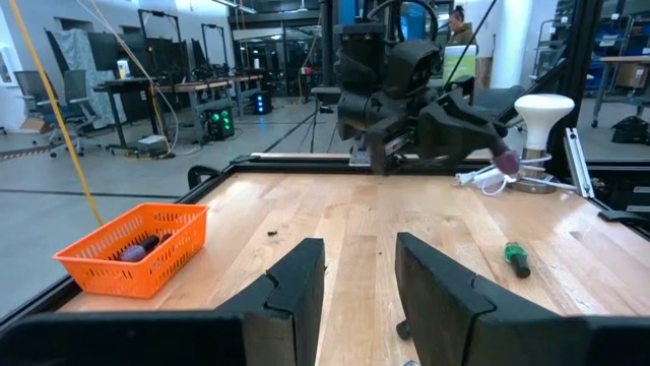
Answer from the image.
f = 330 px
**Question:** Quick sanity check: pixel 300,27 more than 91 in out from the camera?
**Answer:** Yes

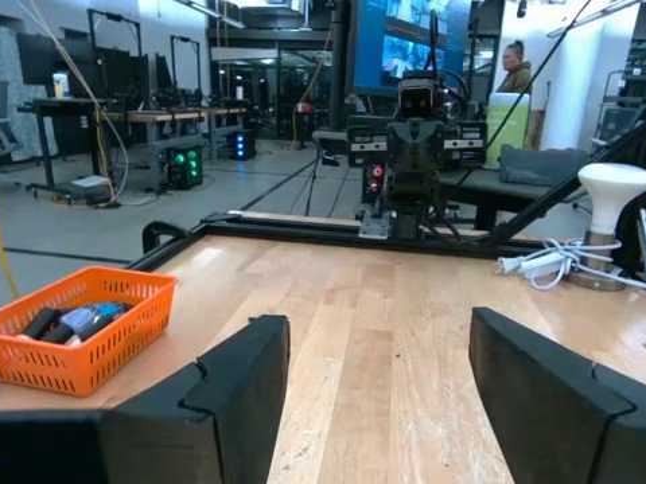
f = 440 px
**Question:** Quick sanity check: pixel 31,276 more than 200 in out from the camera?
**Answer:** No

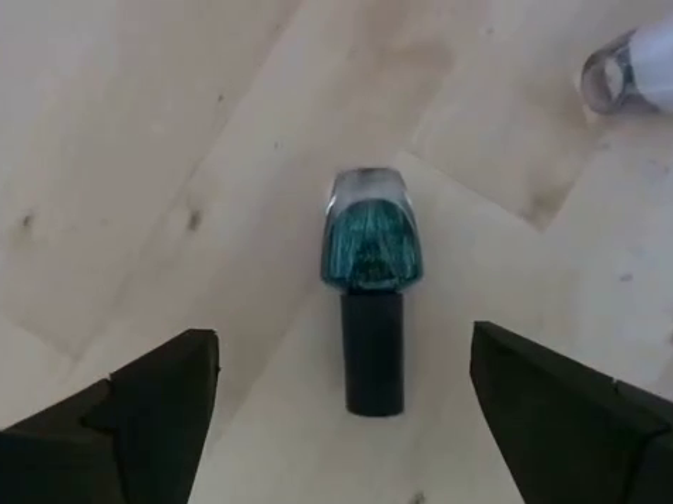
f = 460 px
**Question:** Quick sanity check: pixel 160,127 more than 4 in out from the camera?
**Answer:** Yes

